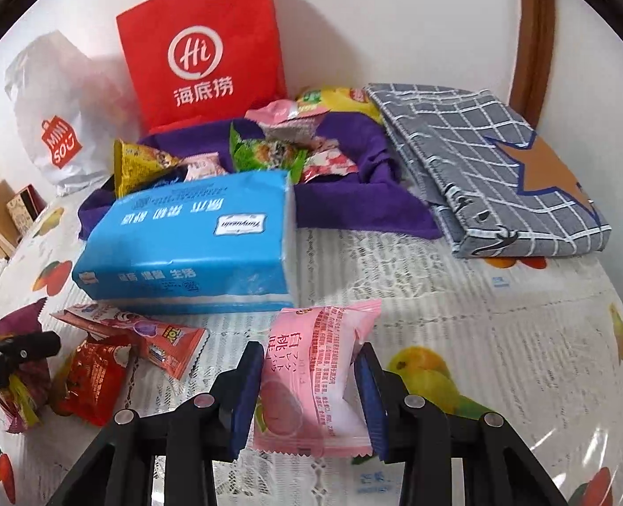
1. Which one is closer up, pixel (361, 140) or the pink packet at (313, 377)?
the pink packet at (313, 377)
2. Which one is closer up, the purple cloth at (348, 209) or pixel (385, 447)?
pixel (385, 447)
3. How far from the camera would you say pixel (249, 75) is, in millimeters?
308 mm
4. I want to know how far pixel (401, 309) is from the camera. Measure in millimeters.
166 mm
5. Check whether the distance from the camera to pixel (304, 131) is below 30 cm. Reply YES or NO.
YES
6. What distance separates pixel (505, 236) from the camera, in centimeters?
16.7 cm
